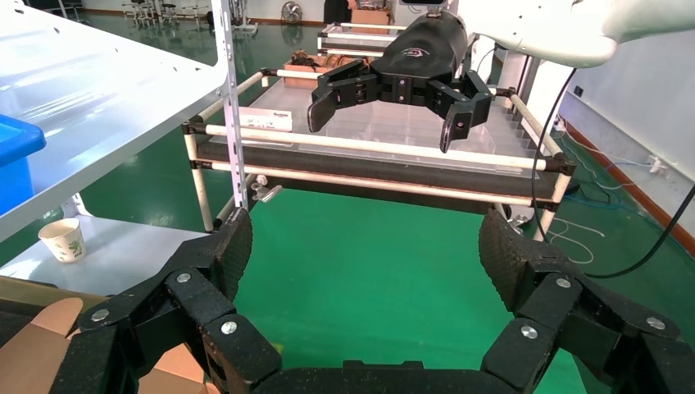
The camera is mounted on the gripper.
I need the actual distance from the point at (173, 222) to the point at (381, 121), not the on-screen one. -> Roughly 4.7 ft in a straight line.
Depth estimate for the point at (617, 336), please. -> I'd estimate 0.3 ft.
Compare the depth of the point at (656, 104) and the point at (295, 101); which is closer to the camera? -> The closer one is the point at (295, 101).
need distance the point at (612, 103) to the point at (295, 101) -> Roughly 8.3 ft in a straight line.
